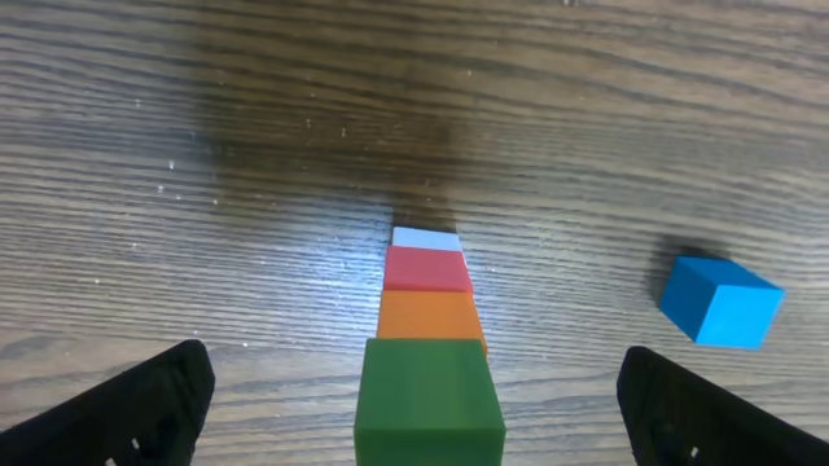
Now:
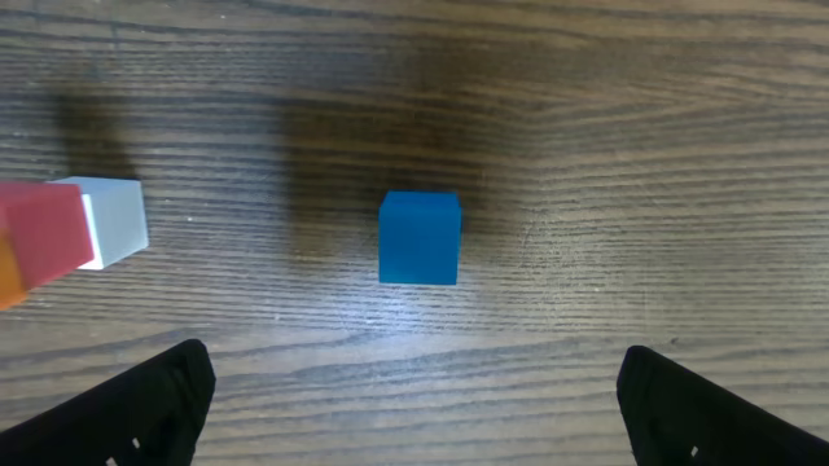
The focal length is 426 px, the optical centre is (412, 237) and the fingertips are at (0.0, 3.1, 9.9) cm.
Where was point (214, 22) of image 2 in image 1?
[571, 101]
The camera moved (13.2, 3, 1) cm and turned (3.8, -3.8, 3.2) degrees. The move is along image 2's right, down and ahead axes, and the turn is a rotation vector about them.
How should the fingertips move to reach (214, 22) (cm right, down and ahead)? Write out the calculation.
Match in image 1: (571, 101)
Lens distortion: small
With the camera's turn undone = (571, 101) rotated by (-3.8, 3.8, -3.2) degrees = (593, 119)
Parallax in x = 593 - 214 = 379 px
Pixels from centre = 593 - 412 = 181 px
Depth = (focal length * move right - pixels from centre * move ahead) / parallax = (426 * 13.2 - 181 * 1) / 379 = (5623.2 - 181) / 379 = 5442.2 / 379 = 14.4 cm
Right of the camera ~ -6.8 cm
Down from the camera ~ -7.4 cm
From the fingertips = (right, down, depth) - fingertips = (-6.8, -7.4, 14.4) - (0.0, 3.1, 9.9) = (-6.8, -10.5, 4.5) cm
Between the fingers? no
